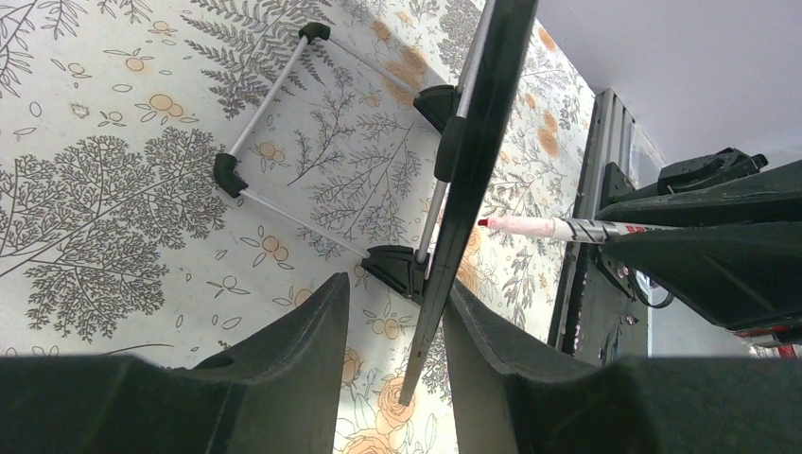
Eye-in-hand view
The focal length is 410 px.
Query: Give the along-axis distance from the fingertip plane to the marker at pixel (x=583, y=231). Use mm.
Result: Around 31 millimetres to go.
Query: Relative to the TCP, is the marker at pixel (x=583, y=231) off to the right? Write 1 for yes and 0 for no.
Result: 1
